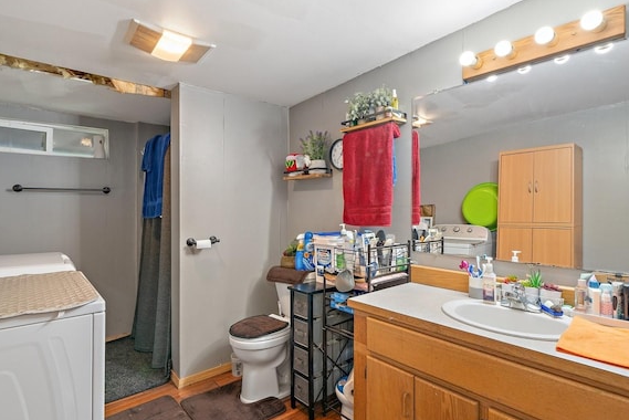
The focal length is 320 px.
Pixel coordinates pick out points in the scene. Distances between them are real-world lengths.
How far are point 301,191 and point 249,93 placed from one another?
0.92 metres

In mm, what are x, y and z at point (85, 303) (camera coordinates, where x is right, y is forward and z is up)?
(-759, 1051, -310)

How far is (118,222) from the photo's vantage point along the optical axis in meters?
3.24

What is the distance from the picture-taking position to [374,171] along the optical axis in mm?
1942

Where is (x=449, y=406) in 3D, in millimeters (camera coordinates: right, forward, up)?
(475, 1120, -691)

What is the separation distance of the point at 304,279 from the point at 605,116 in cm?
177

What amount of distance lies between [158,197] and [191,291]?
0.88 m

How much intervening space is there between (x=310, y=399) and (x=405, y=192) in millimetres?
1396

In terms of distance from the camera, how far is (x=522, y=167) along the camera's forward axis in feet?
4.85

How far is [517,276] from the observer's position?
149 centimetres

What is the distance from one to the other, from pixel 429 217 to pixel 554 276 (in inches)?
25.3

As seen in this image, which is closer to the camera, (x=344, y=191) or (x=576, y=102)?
(x=576, y=102)

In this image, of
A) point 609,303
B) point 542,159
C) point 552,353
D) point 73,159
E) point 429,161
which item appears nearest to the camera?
point 552,353

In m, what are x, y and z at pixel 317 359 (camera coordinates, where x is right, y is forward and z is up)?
(0.02, 1.99, -0.94)

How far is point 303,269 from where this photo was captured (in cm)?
232

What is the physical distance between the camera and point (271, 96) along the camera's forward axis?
2.70 m

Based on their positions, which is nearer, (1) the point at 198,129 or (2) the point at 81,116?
(1) the point at 198,129

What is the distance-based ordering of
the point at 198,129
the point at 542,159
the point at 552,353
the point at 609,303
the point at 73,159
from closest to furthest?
the point at 552,353 < the point at 609,303 < the point at 542,159 < the point at 198,129 < the point at 73,159

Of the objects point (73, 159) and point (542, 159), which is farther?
point (73, 159)

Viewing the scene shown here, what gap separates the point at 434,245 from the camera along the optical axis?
5.94 ft

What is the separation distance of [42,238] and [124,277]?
777mm

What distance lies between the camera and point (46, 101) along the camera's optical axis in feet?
8.78

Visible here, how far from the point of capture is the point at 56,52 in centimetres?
194
